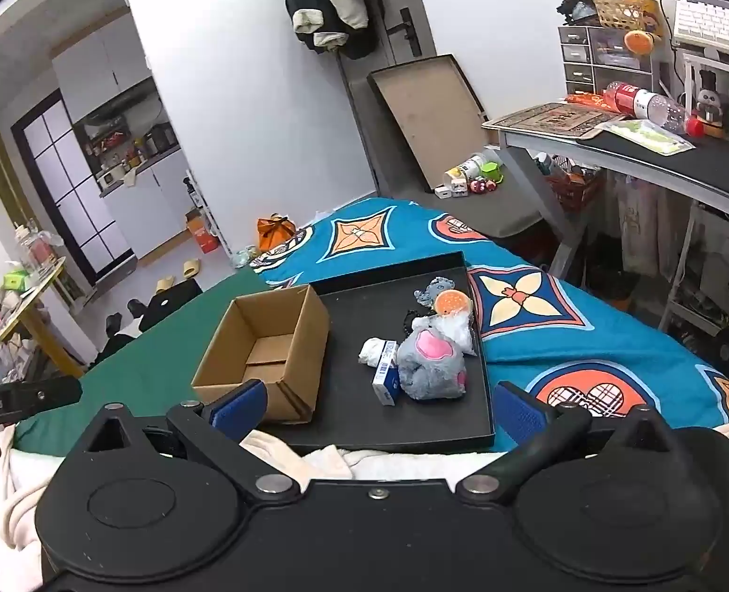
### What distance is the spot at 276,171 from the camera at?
The camera is 1.656 meters from the spot at 276,171.

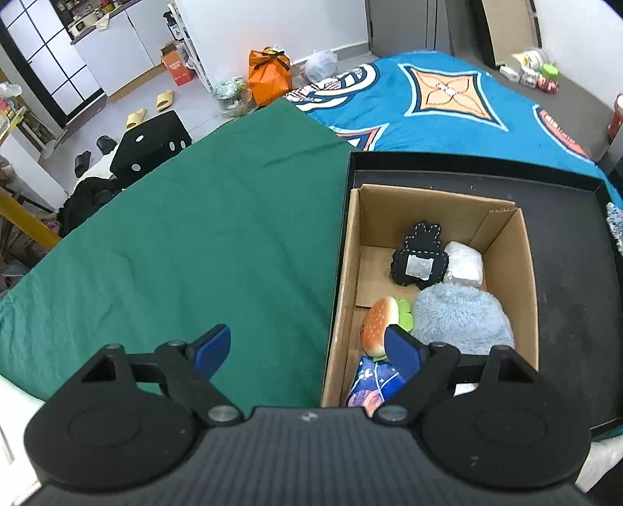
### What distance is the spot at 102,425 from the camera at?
The camera is 0.045 meters from the spot at 102,425.

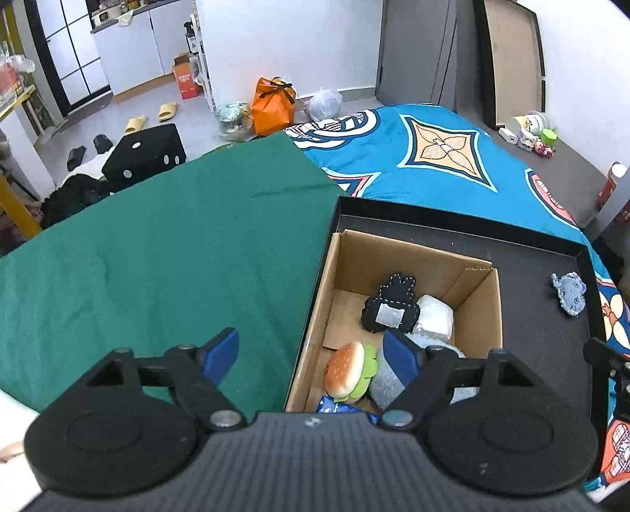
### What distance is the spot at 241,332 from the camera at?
The camera is 0.299 meters from the spot at 241,332.

